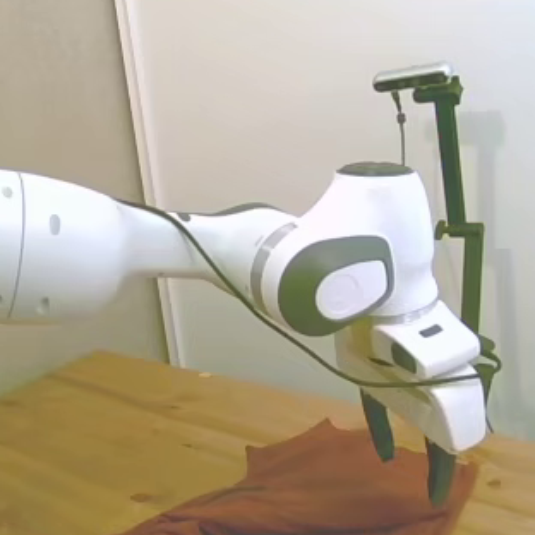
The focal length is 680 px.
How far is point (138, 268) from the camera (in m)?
0.585
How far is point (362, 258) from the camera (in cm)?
54.8
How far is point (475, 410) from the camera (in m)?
0.591
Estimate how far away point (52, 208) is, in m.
0.436
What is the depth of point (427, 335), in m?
0.599
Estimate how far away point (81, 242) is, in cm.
44.1
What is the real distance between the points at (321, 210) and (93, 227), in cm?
21.9
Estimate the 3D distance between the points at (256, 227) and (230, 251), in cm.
3.3
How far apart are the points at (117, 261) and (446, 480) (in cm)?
42.2
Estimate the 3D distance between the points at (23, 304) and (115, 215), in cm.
8.7
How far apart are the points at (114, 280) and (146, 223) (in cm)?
12.4
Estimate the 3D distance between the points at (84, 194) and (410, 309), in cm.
31.7
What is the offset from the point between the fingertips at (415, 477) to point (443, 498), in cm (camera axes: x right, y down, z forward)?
1.3, 0.7, -4.6
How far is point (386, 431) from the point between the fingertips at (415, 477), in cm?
5.6
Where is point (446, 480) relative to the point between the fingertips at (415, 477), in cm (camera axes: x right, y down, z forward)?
1.2, -1.4, -5.7
